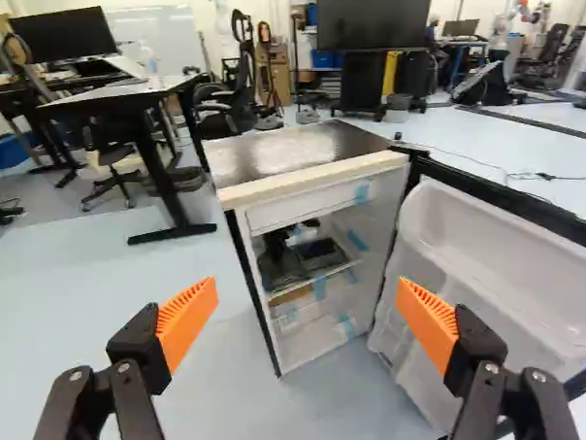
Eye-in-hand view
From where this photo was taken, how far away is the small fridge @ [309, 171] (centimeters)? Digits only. 48
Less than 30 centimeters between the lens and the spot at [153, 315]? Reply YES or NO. YES
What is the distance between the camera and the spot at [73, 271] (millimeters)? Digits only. 1476
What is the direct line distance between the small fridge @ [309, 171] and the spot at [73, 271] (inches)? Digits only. 69
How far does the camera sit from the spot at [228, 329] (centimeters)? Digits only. 105
